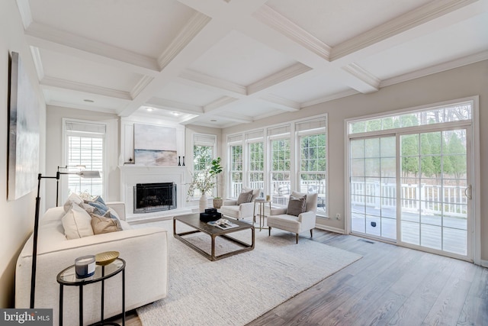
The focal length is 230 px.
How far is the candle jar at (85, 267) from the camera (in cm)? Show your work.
Edge pixels: (85, 255), (85, 278)
Actual span ≈ 15.4 cm
Span in pixels = 278 - 255 = 23 px
Distance = focal length × actual span / span in pixels = 230 × 15.4 / 23 = 154.0 cm
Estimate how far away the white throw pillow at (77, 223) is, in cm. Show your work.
Edge pixels: (75, 203), (75, 239)
Actual span ≈ 32.8 cm
Span in pixels = 239 - 203 = 36 px
Distance = focal length × actual span / span in pixels = 230 × 32.8 / 36 = 209.6 cm
